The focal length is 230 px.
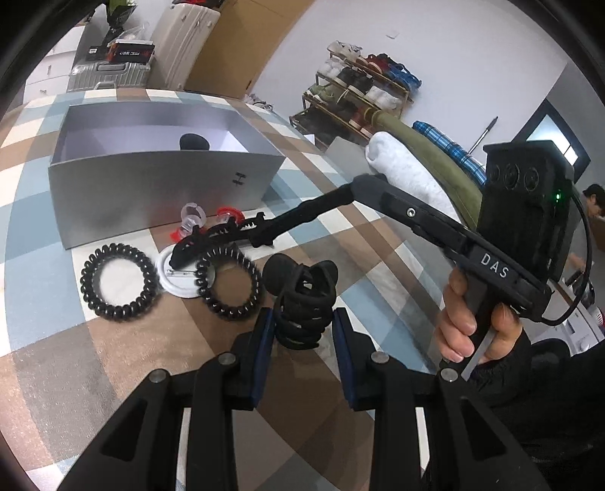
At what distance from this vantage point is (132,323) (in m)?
0.100

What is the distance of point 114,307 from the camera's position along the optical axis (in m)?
0.094

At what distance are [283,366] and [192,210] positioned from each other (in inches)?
4.96

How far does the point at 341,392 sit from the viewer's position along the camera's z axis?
14.7 centimetres

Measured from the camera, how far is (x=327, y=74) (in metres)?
1.183

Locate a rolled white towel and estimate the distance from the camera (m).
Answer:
(401, 170), 0.382 m

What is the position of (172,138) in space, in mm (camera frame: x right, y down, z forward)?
(-128, -118, 181)

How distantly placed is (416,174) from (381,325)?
29.3cm

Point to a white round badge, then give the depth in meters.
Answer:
[182,272], 0.137 meters

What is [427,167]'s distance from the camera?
36.4cm

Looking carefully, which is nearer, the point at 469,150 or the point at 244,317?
the point at 244,317

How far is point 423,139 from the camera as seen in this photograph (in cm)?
35.6

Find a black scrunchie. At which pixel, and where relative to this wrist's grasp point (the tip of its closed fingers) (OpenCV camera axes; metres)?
(255,287), offset (-0.033, -0.014, 0.029)

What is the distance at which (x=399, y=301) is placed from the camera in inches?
10.65

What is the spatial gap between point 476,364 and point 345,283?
6.18 inches

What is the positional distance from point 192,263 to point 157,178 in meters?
0.061

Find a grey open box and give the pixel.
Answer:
(163, 181)

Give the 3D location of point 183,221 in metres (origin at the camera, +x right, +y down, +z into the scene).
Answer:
(-0.085, -0.026, 0.149)

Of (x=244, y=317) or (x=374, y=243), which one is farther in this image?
(x=374, y=243)

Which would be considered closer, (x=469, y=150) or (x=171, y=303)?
(x=171, y=303)

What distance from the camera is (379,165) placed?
41.5 centimetres
